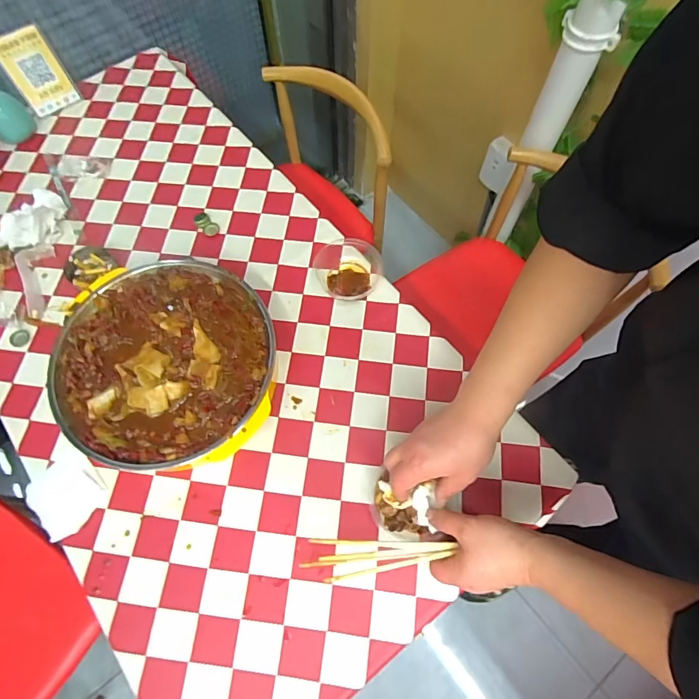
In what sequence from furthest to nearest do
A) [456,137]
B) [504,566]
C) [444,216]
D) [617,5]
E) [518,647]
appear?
1. [444,216]
2. [456,137]
3. [518,647]
4. [617,5]
5. [504,566]

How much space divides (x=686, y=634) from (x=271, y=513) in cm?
43.1

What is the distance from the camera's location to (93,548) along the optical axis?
53.1cm

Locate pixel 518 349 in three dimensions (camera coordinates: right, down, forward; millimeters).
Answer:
(165, 1, 420)

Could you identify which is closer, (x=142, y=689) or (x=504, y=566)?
(x=504, y=566)

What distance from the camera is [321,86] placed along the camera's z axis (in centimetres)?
102.6

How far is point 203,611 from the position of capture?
0.51 m

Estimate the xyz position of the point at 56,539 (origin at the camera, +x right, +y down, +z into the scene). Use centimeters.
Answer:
(-38.2, 24.7, 52.9)

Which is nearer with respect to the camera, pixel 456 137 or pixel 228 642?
pixel 228 642

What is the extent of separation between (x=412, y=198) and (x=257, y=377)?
3.980 feet

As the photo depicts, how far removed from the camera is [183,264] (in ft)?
2.09

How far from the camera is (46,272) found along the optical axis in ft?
2.33

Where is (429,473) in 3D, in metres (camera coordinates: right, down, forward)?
(0.086, 0.136, 0.456)

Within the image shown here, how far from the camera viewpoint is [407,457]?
1.534 ft

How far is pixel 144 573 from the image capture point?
52.2 centimetres

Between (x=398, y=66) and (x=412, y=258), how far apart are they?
0.60 metres

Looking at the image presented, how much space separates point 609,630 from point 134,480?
56.2cm

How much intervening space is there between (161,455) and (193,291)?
243mm

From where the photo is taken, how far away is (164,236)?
0.75 m

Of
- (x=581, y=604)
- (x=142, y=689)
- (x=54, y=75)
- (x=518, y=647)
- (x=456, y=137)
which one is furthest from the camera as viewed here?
(x=456, y=137)

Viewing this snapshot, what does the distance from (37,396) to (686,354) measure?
2.500ft

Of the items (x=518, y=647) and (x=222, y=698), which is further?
(x=518, y=647)

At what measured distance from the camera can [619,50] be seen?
810 mm
